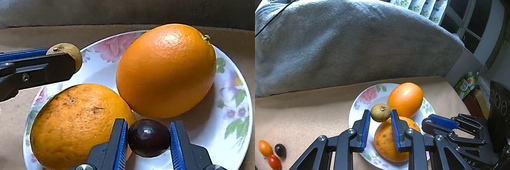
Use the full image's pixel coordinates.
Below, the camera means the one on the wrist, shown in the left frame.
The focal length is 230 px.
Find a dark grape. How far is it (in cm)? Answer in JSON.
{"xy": [148, 137], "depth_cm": 11.3}
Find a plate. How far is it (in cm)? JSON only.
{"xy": [237, 109], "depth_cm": 14.7}
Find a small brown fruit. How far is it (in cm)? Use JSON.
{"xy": [77, 54], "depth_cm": 16.0}
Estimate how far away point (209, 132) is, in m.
0.154
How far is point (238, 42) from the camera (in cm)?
20.7
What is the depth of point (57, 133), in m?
0.124
